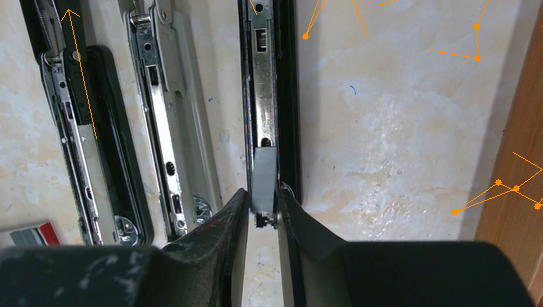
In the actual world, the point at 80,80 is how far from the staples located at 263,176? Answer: Approximately 0.13 m.
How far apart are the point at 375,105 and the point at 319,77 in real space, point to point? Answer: Roughly 0.04 m in a straight line.
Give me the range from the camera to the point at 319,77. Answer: The camera is 0.17 m from the point at 319,77.
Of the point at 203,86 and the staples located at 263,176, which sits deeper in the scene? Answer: Looks like the point at 203,86.
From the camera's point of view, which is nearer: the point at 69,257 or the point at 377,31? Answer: The point at 69,257 is nearer.
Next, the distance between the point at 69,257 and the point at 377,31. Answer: Around 0.17 m.
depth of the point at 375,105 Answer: It's 0.17 m away.
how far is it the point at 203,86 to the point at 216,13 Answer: 0.05 m
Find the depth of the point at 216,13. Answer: Depth: 0.17 m.
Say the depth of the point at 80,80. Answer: 0.17 m, roughly.
